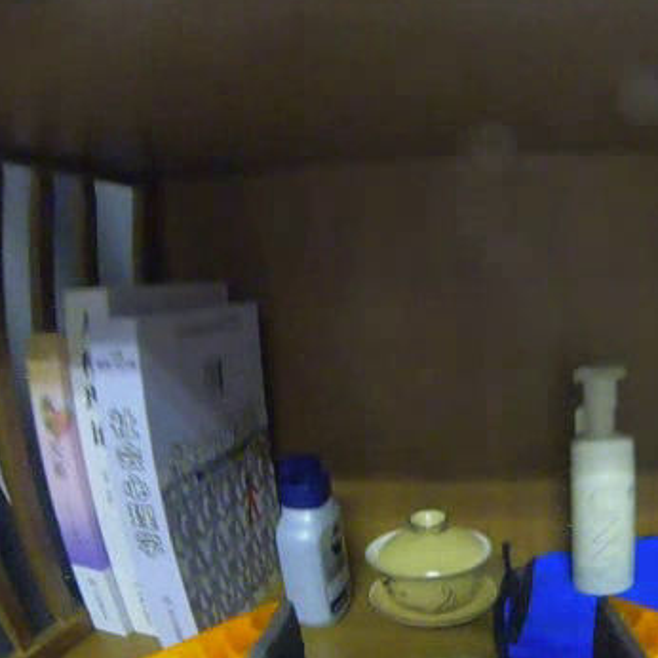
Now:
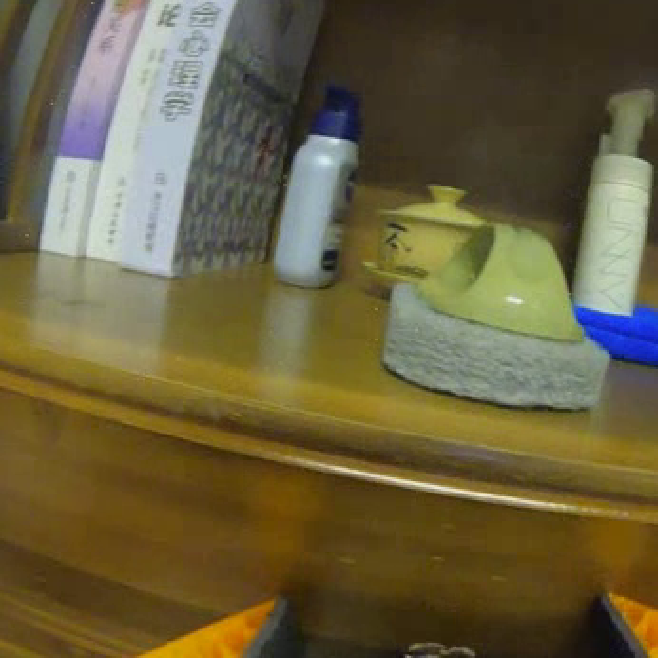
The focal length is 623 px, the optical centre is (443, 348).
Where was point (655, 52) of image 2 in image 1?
[621, 258]
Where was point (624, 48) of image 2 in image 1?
[586, 263]
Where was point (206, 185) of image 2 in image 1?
[206, 582]
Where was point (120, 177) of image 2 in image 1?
[133, 581]
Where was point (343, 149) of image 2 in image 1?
[317, 519]
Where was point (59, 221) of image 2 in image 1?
[101, 612]
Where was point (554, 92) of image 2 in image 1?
[521, 341]
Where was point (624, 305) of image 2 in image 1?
[622, 575]
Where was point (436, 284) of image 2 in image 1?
out of view
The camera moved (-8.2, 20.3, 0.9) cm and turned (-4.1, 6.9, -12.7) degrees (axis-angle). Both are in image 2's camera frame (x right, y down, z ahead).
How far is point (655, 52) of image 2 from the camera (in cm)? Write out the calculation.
In image 1: (621, 258)
Lens distortion: too large to triangulate
Depth by eye ≈ 44.5 cm
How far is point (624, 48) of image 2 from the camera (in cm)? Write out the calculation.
In image 1: (586, 263)
Lens distortion: too large to triangulate
Depth by eye ≈ 44.4 cm
